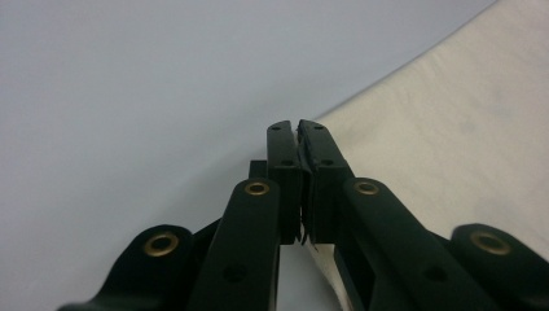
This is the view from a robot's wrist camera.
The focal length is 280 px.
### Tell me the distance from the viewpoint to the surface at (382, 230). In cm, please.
6.0

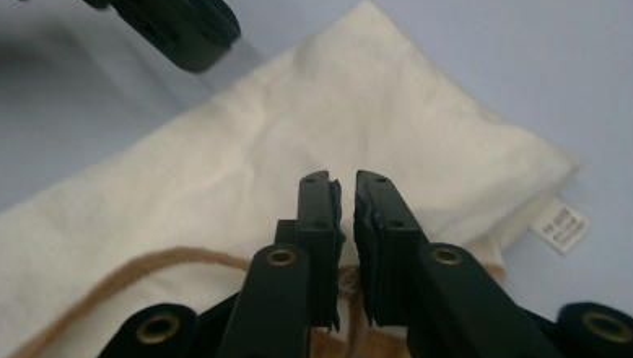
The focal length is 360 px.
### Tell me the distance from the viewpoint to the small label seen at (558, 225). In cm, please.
14.5

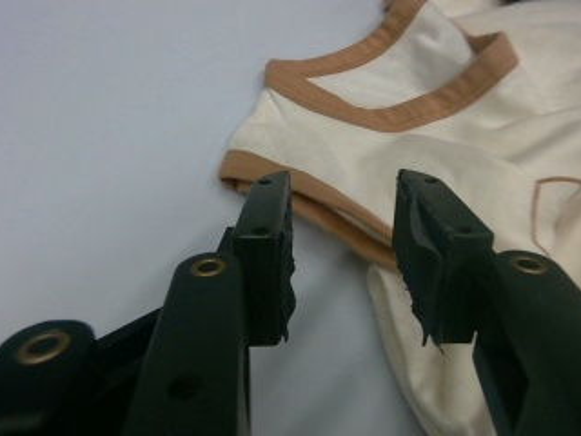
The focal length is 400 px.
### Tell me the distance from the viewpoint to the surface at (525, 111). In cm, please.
16.8

